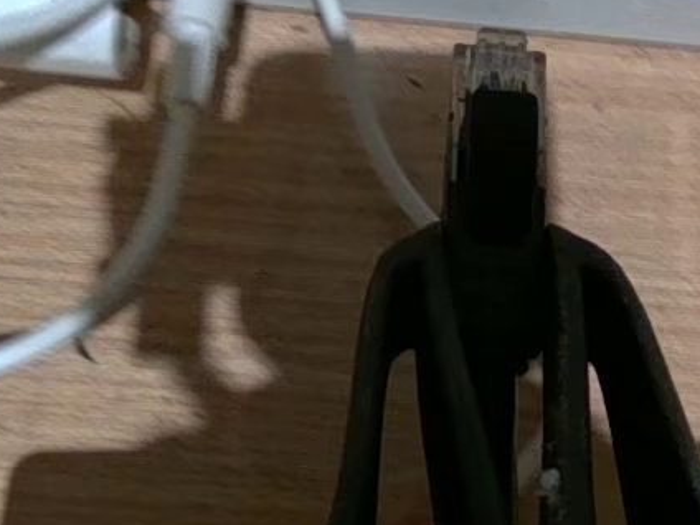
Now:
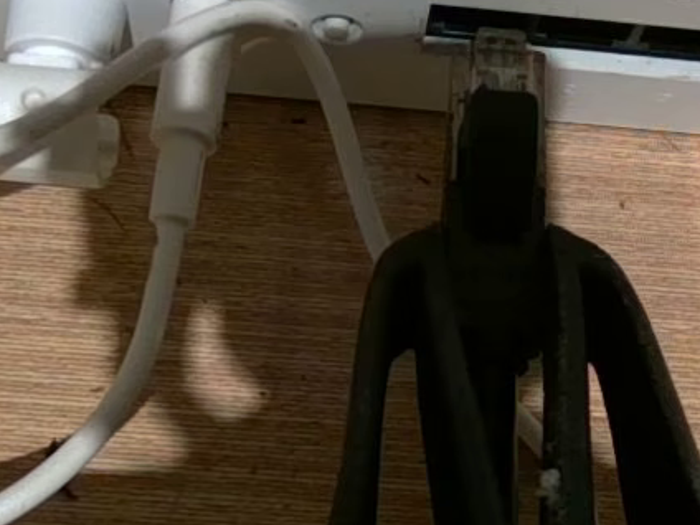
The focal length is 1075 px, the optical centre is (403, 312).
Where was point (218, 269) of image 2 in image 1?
[224, 161]
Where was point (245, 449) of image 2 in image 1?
[249, 322]
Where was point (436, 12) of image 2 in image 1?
out of view
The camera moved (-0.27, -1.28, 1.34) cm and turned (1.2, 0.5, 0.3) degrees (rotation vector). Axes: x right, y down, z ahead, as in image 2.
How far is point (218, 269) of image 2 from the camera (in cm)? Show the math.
Same point in image 1: (224, 161)
Lens distortion: small
Without the rotation = (224, 161) rotated by (-1.2, -0.5, -0.3) degrees = (214, 185)
Disparity in y = 185 - 269 = -84 px
Pixels from centre = 185 - 312 = -127 px
Depth = (focal length * move down - pixels from centre * move ahead) / disparity = (1075 * (-1.28) - (-127) * 1.34) / (-84) = (-1376 - (-170.18)) / (-84) = -1205.82 / (-84) = 14.4 cm
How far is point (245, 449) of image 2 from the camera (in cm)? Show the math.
Same point in image 1: (249, 322)
Lens distortion: small
Without the rotation = (249, 322) rotated by (-1.2, -0.5, -0.3) degrees = (239, 345)
Disparity in y = 345 - 449 = -104 px
Pixels from centre = 345 - 312 = 33 px
Depth = (focal length * move down - pixels from centre * move ahead) / disparity = (1075 * (-1.28) - 33 * 1.34) / (-104) = (-1376 - 44.22) / (-104) = -1420.22 / (-104) = 13.7 cm
